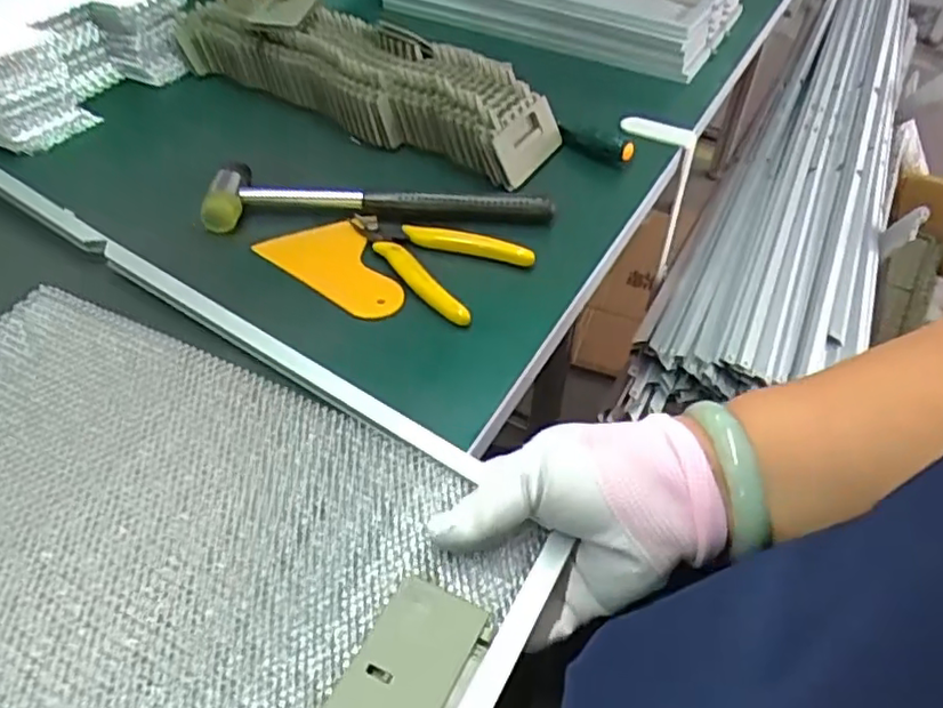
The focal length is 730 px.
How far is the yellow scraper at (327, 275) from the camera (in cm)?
46.5
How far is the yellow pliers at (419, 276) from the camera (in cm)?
47.1
